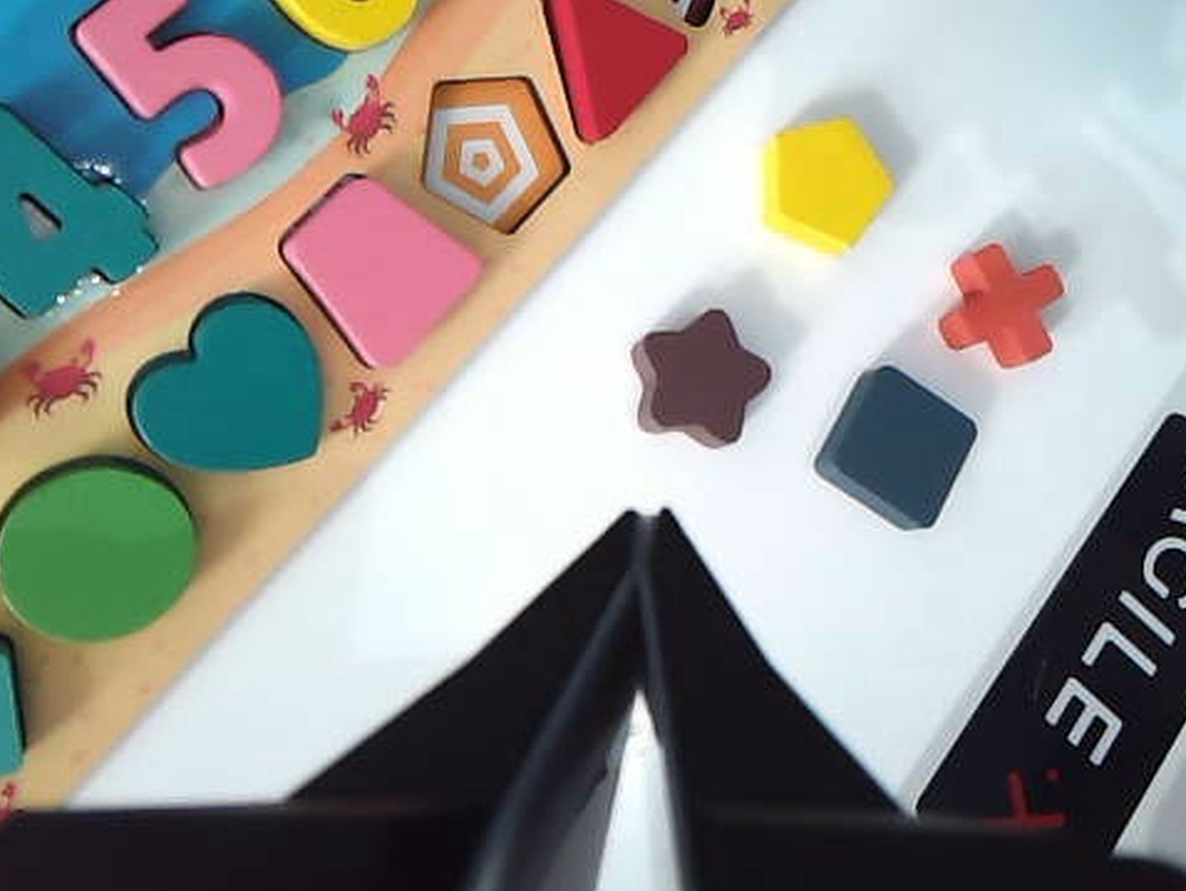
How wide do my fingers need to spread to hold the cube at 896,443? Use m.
The cube at 896,443: about 0.034 m.
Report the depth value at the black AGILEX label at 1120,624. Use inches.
Depth: 13.8 in.
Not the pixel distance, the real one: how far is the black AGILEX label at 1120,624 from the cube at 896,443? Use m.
Estimated: 0.122 m.
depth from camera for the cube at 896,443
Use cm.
Roughly 28.2 cm from the viewpoint.
